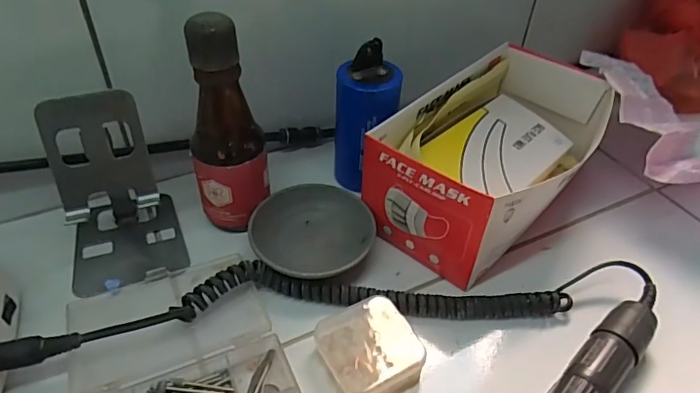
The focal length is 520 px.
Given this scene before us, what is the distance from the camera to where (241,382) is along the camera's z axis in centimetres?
30.7

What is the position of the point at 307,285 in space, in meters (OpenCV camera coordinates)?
(-0.029, 0.060, 0.349)

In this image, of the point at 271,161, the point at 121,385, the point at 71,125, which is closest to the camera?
the point at 121,385

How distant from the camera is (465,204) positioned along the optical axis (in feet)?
1.064

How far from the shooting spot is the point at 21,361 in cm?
28.4

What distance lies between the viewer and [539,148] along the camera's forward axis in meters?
0.428

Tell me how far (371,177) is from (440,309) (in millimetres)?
103

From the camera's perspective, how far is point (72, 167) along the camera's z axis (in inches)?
13.19

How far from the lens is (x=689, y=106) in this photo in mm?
547

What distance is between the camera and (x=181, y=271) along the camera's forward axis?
0.368m

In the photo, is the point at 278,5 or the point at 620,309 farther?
the point at 278,5

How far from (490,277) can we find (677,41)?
0.364 m

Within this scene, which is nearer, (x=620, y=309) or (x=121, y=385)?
(x=121, y=385)

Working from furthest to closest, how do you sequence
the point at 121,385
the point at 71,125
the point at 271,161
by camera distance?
the point at 271,161, the point at 71,125, the point at 121,385

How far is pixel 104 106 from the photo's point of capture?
33.1cm

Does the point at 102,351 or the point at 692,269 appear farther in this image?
the point at 692,269

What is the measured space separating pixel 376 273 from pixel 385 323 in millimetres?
58

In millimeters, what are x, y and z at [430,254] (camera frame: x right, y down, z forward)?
(58, 42, 370)

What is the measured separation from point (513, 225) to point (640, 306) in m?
0.093

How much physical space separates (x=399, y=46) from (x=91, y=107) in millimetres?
405

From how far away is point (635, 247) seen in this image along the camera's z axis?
406mm

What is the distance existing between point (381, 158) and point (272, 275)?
109mm

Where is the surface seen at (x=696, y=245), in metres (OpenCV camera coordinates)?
(0.276, 0.039, 0.411)
